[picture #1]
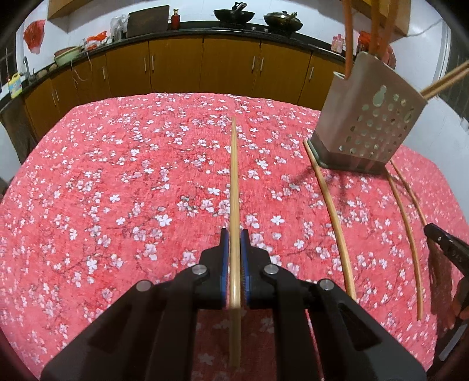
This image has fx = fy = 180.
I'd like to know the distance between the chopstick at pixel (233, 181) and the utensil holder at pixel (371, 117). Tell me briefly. About 16.3 cm.
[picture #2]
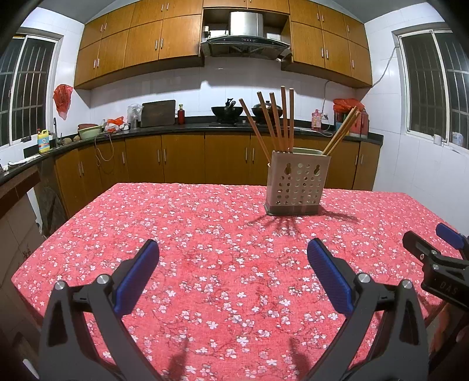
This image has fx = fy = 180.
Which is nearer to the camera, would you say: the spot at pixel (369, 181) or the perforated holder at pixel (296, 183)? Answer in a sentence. Pretty sure it's the perforated holder at pixel (296, 183).
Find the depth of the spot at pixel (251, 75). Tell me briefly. Roughly 174.4 cm.
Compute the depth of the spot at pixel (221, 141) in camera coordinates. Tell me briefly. Close to 145.9 cm.
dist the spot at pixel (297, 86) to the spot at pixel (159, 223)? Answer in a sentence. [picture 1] It comes to 140.3 cm.
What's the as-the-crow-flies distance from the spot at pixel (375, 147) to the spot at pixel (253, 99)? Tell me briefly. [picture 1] 21.9 cm
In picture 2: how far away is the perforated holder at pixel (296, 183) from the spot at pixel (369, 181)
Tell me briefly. Around 196.3 cm, point to point.
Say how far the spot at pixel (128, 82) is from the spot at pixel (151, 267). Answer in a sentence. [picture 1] They're about 144.8 cm apart.
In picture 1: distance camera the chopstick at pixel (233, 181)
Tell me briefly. 16.0 cm or so.
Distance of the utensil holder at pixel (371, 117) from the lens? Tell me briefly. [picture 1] Depth: 13.8 cm.
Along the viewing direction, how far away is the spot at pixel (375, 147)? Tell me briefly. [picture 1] Looks like 17.2 cm.
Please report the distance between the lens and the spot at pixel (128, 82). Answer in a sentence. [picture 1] It's 100.1 cm away.
